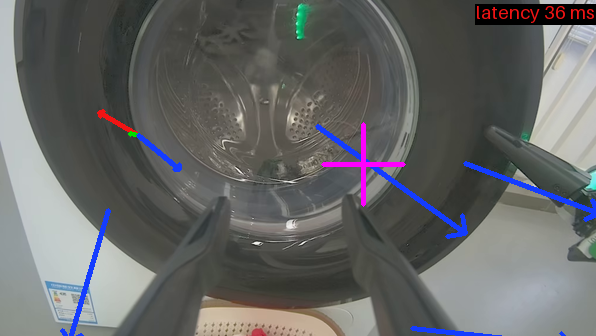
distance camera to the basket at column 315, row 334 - 0.508 m.
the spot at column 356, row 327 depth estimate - 0.579 m.
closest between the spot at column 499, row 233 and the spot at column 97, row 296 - The spot at column 97, row 296.
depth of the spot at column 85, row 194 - 0.327 m.
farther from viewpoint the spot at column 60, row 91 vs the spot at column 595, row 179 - The spot at column 60, row 91.
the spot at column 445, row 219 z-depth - 0.321 m.
